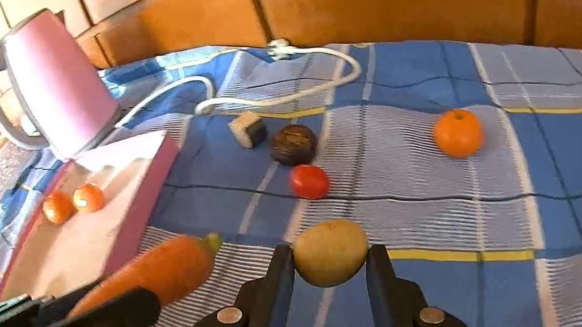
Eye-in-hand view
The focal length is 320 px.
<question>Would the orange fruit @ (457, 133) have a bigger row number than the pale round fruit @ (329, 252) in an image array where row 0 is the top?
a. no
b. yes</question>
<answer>a</answer>
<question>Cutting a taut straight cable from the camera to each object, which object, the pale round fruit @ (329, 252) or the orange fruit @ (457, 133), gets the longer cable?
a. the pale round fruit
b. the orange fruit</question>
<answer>b</answer>
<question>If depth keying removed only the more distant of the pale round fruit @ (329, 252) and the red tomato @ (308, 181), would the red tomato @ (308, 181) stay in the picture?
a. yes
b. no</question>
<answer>b</answer>
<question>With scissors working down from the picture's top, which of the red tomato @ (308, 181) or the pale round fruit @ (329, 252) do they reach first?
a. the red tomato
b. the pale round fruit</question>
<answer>a</answer>
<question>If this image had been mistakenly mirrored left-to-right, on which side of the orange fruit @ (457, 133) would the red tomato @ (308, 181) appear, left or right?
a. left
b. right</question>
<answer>b</answer>
